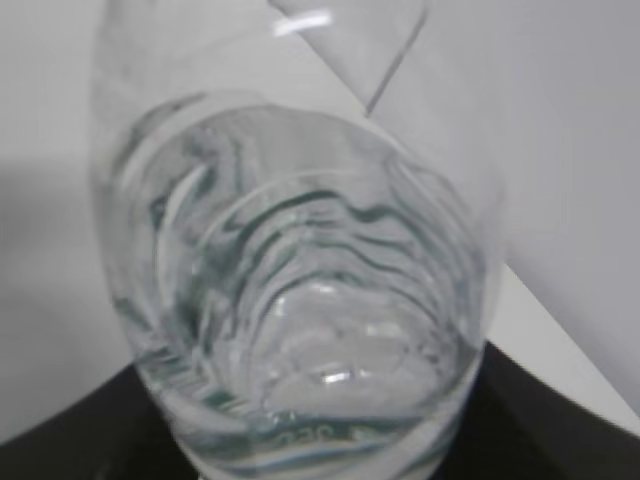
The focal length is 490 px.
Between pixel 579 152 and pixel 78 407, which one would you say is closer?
pixel 78 407

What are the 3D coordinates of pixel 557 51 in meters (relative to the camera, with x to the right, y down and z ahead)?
(0.153, -0.111, 0.323)

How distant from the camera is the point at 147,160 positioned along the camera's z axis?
28.1cm

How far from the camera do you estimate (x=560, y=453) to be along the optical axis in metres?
0.061

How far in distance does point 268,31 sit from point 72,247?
276 mm

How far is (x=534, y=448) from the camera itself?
6.2cm

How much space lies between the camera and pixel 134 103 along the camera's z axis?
32.6 cm

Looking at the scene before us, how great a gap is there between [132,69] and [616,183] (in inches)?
13.46

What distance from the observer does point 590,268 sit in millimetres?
356

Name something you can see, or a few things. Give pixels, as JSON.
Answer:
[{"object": "clear ribbed bottle", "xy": [301, 301]}]

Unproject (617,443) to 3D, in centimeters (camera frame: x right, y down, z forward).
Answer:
(3.8, 2.8, 6.3)

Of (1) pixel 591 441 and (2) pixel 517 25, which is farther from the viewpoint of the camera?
(2) pixel 517 25

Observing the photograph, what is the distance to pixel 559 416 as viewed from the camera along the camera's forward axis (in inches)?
2.77

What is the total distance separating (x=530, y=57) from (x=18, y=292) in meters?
0.330

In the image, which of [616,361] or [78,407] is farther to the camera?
[616,361]

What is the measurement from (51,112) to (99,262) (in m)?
0.117

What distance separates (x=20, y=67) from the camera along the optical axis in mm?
314

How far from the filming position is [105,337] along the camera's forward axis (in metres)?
0.215
